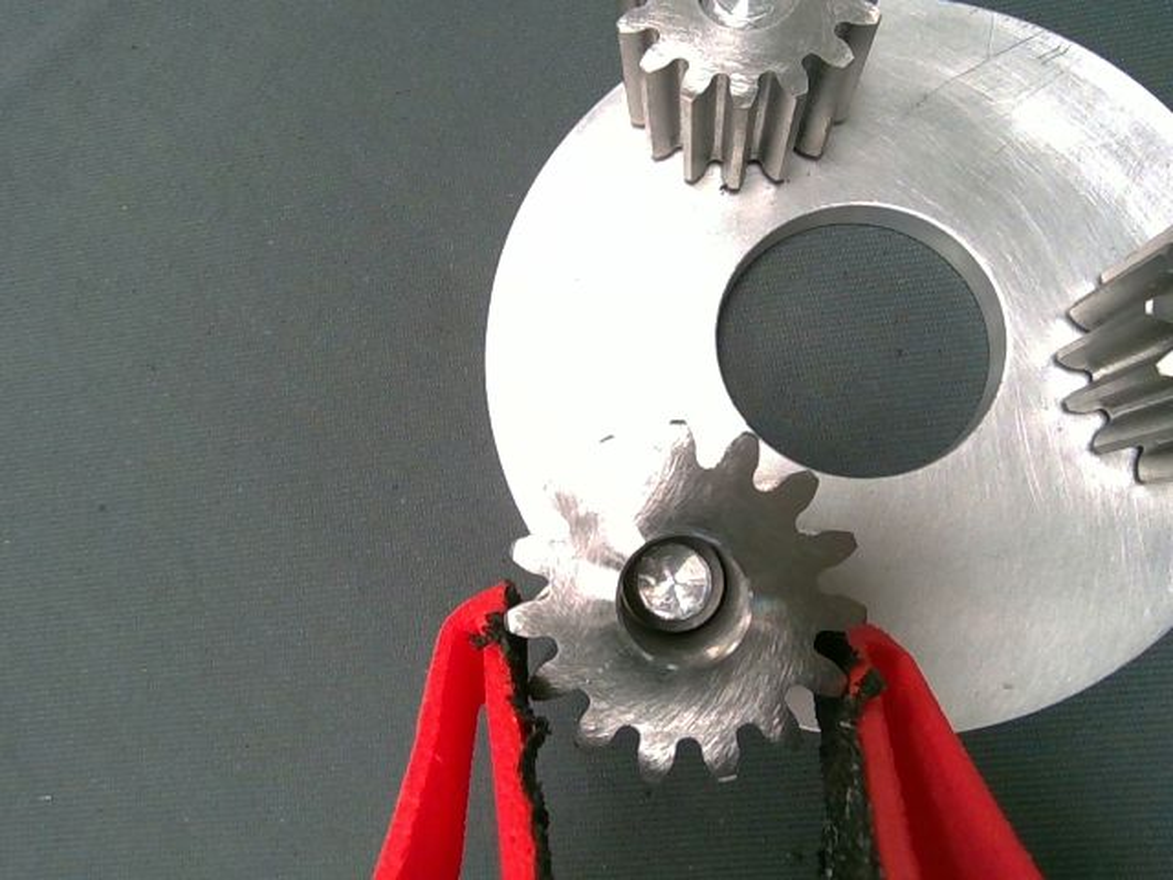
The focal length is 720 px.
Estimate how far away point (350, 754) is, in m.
0.132
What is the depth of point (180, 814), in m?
0.134
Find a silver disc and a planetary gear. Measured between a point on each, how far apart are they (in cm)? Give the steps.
Silver disc: pixel (1016, 558), depth ≈ 12.0 cm
Planetary gear: pixel (735, 83), depth ≈ 10.8 cm
Offset in the image plane ≈ 9.0 cm
Depth offset = 12.0 - 10.8 = 1.2 cm
Straight-line distance = sqrt(offset in the image plane^2 + depth offset^2) = sqrt(9.0^2 + 1.2^2) = 9.1 cm
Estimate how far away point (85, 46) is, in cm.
16.1
